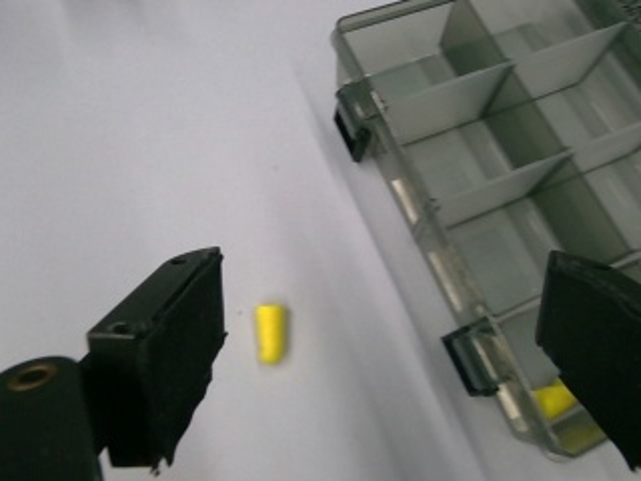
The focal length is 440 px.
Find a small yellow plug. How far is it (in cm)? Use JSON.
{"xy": [269, 311], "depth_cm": 18.4}
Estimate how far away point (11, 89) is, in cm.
23.2
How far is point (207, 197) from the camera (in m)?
0.21
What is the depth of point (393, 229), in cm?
20.9
